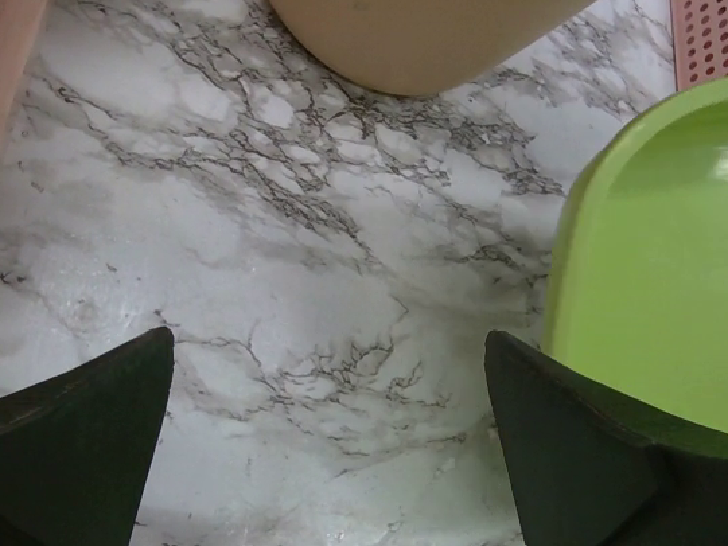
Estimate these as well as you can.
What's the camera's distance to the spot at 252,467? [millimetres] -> 290 millimetres
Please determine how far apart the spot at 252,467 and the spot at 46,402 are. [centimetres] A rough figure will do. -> 22 centimetres
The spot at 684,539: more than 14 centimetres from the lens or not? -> no
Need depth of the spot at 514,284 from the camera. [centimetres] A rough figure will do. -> 40 centimetres
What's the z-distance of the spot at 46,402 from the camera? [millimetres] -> 91 millimetres
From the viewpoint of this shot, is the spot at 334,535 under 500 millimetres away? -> yes
